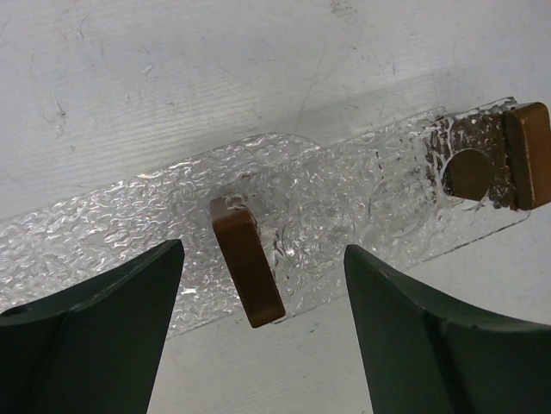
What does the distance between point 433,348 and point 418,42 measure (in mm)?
239

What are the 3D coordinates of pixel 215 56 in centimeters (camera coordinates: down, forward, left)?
(-9.9, 21.7, 3.7)

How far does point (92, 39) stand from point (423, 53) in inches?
8.70

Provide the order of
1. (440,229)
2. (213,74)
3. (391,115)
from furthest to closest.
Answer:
(440,229) > (391,115) > (213,74)

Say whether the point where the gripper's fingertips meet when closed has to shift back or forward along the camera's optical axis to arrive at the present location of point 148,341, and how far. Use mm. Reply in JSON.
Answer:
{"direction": "back", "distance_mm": 37}

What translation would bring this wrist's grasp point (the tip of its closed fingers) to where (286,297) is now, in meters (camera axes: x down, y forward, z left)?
(0.049, 0.109, -0.015)

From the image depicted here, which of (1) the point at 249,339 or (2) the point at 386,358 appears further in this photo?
(1) the point at 249,339

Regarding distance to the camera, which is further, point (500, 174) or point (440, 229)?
point (440, 229)

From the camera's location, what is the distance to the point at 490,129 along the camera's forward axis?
0.615 feet

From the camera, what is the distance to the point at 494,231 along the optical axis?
0.924 feet

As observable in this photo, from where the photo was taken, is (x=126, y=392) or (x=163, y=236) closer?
(x=126, y=392)

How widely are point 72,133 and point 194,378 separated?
0.636ft

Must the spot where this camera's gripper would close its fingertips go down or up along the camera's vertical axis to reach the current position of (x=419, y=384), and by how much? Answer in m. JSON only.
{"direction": "down", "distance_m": 0.020}

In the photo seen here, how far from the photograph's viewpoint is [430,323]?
2.68 inches

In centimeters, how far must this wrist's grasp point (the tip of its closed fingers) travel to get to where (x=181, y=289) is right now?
11.7

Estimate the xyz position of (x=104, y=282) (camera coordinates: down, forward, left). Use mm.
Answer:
(20, 95, 48)

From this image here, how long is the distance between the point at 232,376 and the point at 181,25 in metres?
0.252

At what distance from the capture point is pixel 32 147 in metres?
0.208

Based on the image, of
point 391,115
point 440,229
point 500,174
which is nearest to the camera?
point 500,174

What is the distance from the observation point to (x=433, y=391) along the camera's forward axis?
0.223 ft

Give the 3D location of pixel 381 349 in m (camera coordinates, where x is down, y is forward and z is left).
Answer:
(0.040, 0.097, -0.031)

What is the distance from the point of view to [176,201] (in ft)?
0.752

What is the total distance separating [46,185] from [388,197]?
23.7 cm

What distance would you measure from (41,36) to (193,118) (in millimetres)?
97

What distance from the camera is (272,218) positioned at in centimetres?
24.3

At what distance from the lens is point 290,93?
0.755 ft

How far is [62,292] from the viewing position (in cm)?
8.9
